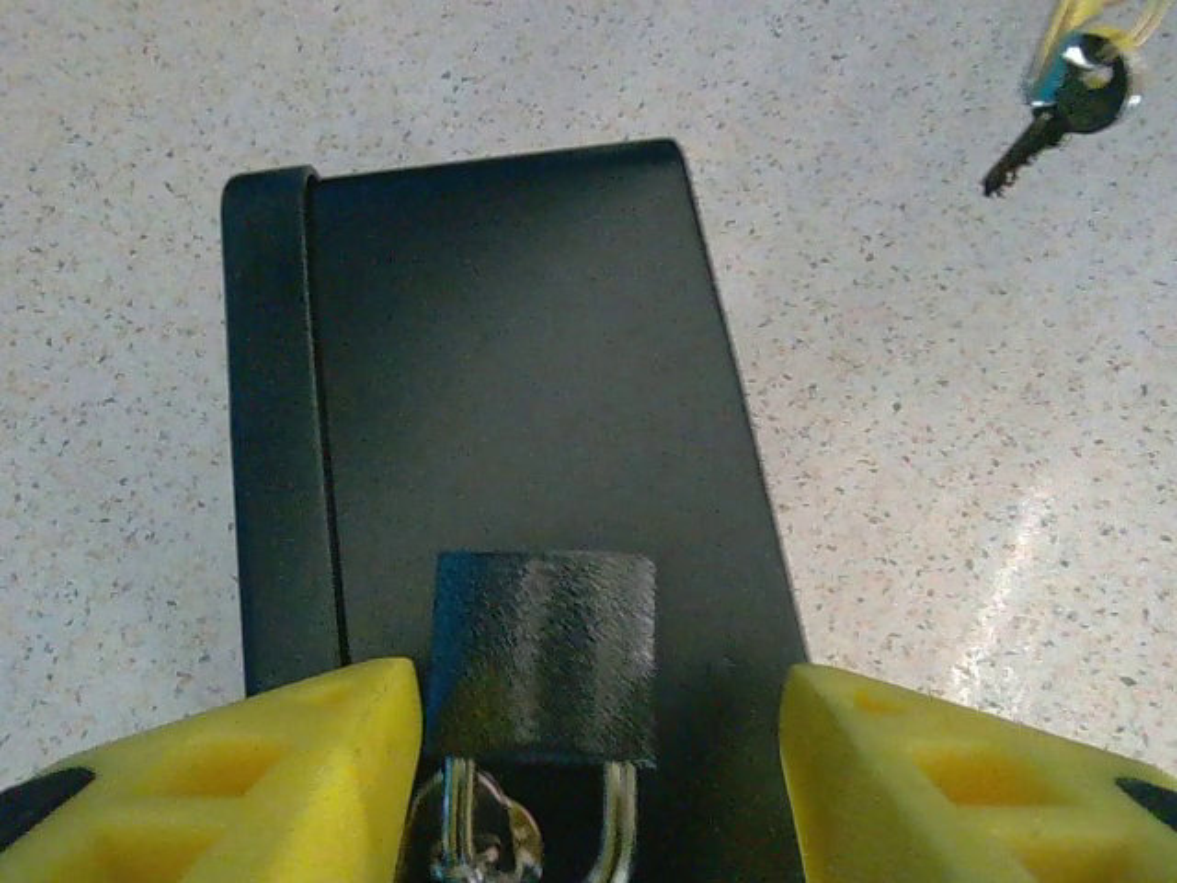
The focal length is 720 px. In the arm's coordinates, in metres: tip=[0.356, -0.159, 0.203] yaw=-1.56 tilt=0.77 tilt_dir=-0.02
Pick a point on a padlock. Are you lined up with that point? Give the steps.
Padlock: pixel (543, 648)
Spot straight below the gripper: (598, 703)
Gap right in the picture ≈ -0.007 m
Gap up in the picture ≈ 0.007 m
Picture right, in the arm's axes = (cos(yaw), sin(yaw)) = (cos(-1.56), sin(-1.56)) = (0.011, -1.000)
Picture up, in the arm's axes = (-sin(yaw), cos(yaw)) = (1.000, 0.011)
Move = gap right × picture right + gap up × picture up = -0.007 × (0.011, -1.000) + 0.007 × (1.000, 0.011) = (0.007, 0.007) m
Goal = tip + move = (0.356, -0.159) + (0.007, 0.007) = (0.363, -0.152) m
Distance to move = √(0.007² + 0.007²) = 0.010 m
Lined up (within 0.02 m)? 0.010 < 0.02, so yes
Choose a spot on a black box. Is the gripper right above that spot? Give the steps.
Black box: pixel (517, 368)
Spot straight below the gripper: (598, 703)
Gap right in the picture ≈ -0.013 m
Gap up in the picture ≈ 0.052 m
Picture right, in the arm's axes = (cos(yaw), sin(yaw)) = (cos(-1.56), sin(-1.56)) = (0.011, -1.000)
Picture up, in the arm's axes = (-sin(yaw), cos(yaw)) = (1.000, 0.011)
Move = gap right × picture right + gap up × picture up = -0.013 × (0.011, -1.000) + 0.052 × (1.000, 0.011) = (0.052, 0.014) m
Goal = tip + move = (0.356, -0.159) + (0.052, 0.014) = (0.408, -0.145) m
Distance to move = √(0.052² + 0.014²) = 0.054 m
Lined up (within 0.02 m)? 0.054 ≥ 0.02, so no
